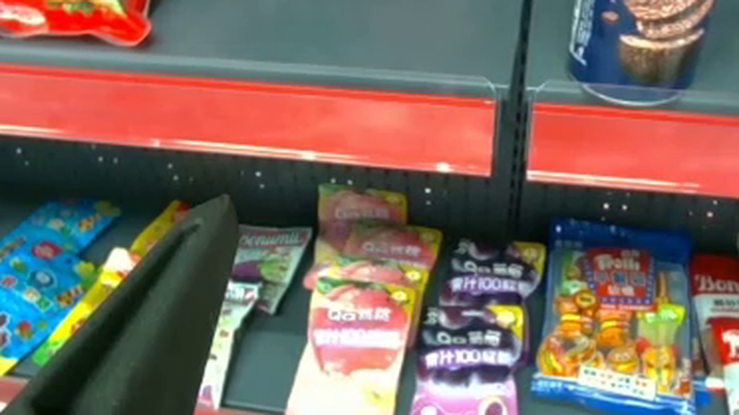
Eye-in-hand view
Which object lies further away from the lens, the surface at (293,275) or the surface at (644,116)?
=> The surface at (293,275) is the more distant one.
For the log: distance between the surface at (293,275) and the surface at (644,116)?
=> 514 millimeters
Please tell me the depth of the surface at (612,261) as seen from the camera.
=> 704 millimeters from the camera.
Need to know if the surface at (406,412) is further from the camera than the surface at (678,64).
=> Yes.
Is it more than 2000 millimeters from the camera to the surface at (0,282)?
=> No.
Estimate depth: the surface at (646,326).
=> Its depth is about 649 millimeters.
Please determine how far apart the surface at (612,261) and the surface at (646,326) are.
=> About 86 millimeters, straight-line.
